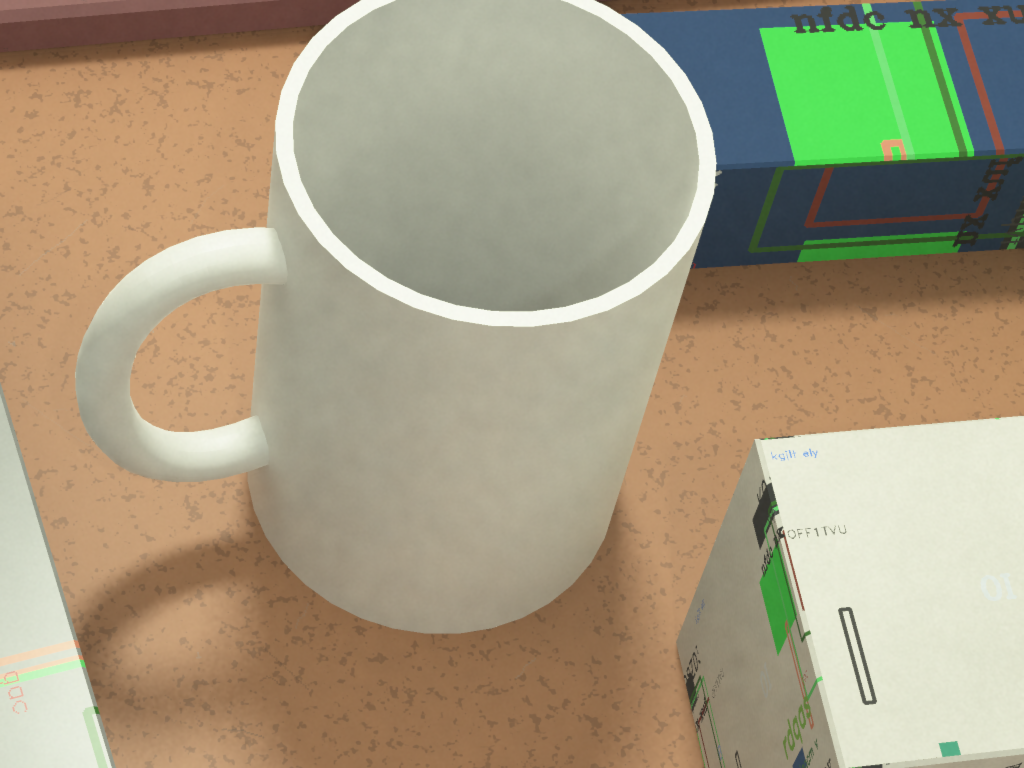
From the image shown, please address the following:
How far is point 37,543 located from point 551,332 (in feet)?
0.37

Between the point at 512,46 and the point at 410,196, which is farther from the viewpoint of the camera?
the point at 410,196

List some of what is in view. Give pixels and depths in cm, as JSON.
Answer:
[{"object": "mug", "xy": [403, 389], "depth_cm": 47.0}]

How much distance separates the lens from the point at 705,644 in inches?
20.66

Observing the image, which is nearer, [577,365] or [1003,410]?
[577,365]

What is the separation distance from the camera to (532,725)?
1.751ft

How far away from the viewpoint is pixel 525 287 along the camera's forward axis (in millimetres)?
562

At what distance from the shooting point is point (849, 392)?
0.59m

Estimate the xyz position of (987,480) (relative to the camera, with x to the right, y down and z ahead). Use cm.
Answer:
(8.5, 1.7, 48.1)

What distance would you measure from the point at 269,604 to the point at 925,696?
0.15 m

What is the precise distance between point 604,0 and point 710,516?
0.14 m

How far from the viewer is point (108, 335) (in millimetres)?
475

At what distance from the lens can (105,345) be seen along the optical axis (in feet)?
1.56

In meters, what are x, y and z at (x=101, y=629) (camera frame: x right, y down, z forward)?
(-0.082, 0.049, 0.533)

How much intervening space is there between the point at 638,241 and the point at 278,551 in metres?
0.10

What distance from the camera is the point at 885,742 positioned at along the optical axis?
45.0 centimetres

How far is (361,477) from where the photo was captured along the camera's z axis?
1.637 ft
